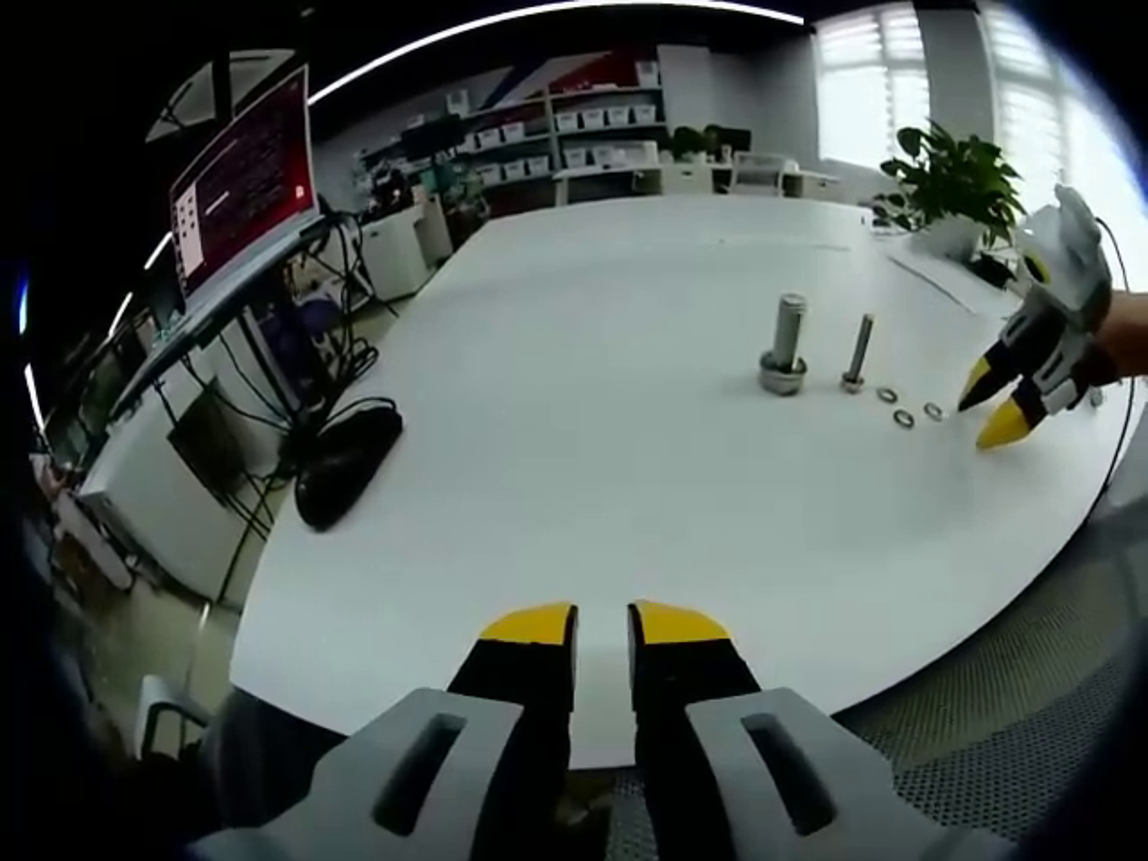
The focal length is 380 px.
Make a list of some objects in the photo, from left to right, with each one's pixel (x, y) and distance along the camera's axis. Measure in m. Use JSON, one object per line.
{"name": "black computer mouse", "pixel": [343, 458], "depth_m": 0.228}
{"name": "white storage bin", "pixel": [490, 174], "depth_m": 3.879}
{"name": "white storage bin", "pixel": [515, 169], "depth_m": 3.877}
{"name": "white storage bin", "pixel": [565, 122], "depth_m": 3.615}
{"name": "white storage bin", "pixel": [576, 156], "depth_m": 3.901}
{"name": "white storage bin", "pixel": [592, 117], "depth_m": 3.582}
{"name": "green potted plant", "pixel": [687, 144], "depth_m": 2.540}
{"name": "large metal bolt", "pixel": [791, 307], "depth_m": 0.208}
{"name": "large metal bolt", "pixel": [852, 381], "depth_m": 0.236}

